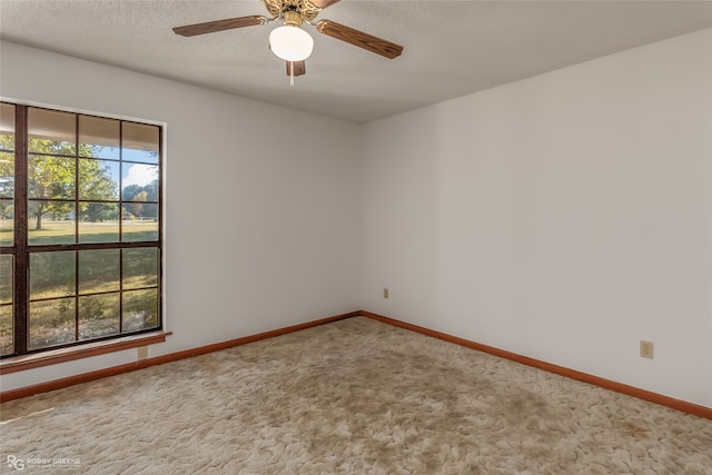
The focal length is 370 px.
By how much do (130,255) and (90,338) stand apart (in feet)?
2.36

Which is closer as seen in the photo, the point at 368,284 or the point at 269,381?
the point at 269,381

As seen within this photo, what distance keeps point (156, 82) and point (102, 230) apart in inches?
52.2

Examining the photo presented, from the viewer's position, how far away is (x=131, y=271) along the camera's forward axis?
3.21 metres

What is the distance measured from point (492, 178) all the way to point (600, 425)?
2106mm

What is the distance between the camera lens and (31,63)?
8.70 feet

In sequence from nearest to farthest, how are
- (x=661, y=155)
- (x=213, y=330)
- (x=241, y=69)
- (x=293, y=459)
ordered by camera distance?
(x=293, y=459) → (x=661, y=155) → (x=241, y=69) → (x=213, y=330)

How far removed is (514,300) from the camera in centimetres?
338

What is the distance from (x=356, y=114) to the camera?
434cm

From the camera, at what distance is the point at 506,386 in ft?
9.32

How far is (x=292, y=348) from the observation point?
3.65 meters

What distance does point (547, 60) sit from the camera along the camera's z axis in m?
2.86

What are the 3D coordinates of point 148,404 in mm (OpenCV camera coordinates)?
(-1425, 1146, 2568)

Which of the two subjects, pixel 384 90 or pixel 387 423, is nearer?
pixel 387 423

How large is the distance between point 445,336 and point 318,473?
2296 mm

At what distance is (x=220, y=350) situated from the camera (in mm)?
3572

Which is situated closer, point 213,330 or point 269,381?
point 269,381

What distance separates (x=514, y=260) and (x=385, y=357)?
4.81 feet

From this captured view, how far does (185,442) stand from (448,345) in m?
2.49

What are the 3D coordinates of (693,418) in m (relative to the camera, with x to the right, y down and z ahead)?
(2.15, 1.15, 2.38)

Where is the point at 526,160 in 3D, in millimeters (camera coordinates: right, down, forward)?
(1490, -670, 3264)

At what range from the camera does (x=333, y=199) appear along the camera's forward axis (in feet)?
15.0

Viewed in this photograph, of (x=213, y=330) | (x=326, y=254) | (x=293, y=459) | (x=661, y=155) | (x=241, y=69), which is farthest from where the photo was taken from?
(x=326, y=254)
